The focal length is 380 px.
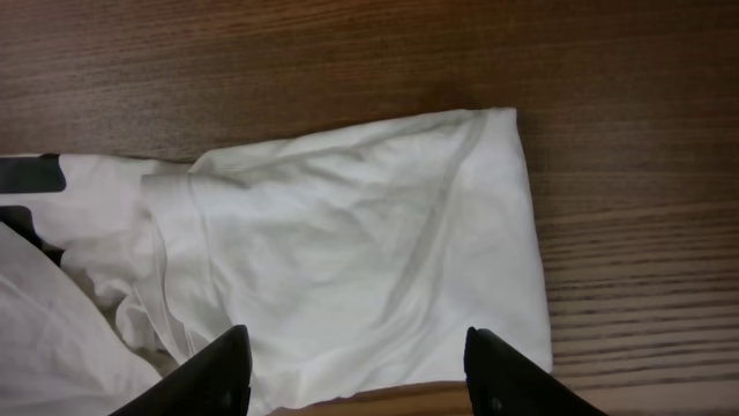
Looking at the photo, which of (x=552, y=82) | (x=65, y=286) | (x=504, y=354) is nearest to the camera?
(x=504, y=354)

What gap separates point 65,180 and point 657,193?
342 millimetres

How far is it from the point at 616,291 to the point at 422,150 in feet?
0.456

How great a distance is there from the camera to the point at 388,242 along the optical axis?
20.4 cm

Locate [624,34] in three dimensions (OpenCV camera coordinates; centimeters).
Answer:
(13.7, -9.1, 19.6)

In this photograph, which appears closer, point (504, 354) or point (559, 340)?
point (504, 354)

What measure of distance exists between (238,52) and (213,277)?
127mm

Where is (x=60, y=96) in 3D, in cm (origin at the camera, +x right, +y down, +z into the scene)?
(-17.9, -6.5, 21.8)

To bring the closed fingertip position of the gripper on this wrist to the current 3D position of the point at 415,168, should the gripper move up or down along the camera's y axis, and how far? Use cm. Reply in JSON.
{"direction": "up", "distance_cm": 5.5}

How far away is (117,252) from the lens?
0.226 meters

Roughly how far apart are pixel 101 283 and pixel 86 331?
2.8 centimetres

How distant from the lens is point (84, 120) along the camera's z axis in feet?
0.717

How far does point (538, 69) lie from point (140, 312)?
26.4cm

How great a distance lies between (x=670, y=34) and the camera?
0.195 meters

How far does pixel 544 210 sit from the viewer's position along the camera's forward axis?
0.687 ft

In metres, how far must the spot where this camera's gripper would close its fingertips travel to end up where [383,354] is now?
0.127

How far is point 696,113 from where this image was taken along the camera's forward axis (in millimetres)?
199

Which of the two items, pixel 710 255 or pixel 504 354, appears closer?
pixel 504 354

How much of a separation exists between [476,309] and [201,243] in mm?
154

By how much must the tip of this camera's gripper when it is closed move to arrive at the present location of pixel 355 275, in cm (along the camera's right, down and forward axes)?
(-0.6, 0.3, 11.1)

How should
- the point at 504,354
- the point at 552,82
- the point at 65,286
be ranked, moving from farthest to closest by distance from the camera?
the point at 65,286
the point at 552,82
the point at 504,354

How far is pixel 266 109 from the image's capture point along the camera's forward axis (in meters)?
0.212

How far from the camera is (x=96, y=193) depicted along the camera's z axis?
22.3 cm

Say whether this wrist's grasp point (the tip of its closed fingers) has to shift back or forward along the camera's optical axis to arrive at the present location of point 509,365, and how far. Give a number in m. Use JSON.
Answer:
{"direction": "back", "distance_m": 0.024}

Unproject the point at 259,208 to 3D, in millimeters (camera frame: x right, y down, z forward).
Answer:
(-57, 1, 202)

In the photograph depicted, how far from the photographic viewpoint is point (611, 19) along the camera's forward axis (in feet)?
0.643
